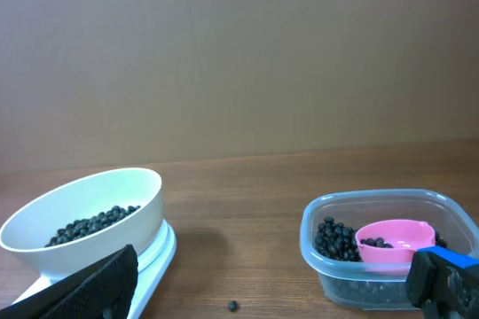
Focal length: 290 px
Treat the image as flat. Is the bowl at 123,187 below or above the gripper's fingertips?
above
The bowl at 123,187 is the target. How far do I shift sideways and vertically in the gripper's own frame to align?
0.222 meters left and 0.136 meters down
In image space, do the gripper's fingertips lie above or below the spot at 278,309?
above
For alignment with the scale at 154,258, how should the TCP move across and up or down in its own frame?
0.147 meters left and 0.178 meters down
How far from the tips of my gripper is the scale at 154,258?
around 0.297 meters
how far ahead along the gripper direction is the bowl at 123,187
around 0.283 meters
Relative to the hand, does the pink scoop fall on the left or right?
right
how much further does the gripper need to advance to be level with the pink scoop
around 0.172 meters
